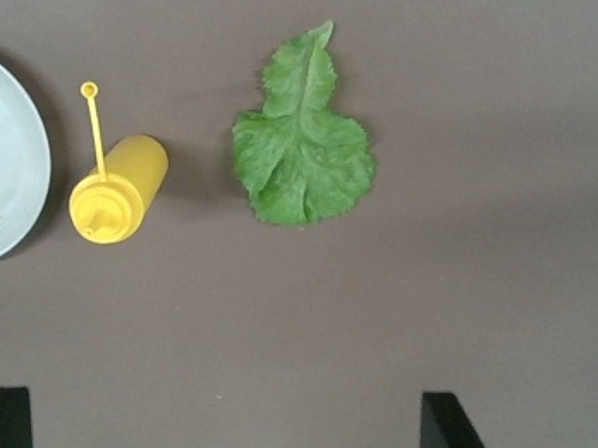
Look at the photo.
### Hooking the yellow bottle at (109,201) and towing it leftward across the picture would take it which way, away from the centre or toward the centre?
Away from the centre

### Answer false or true: the leaf is to the right of the yellow bottle at (109,201).
True

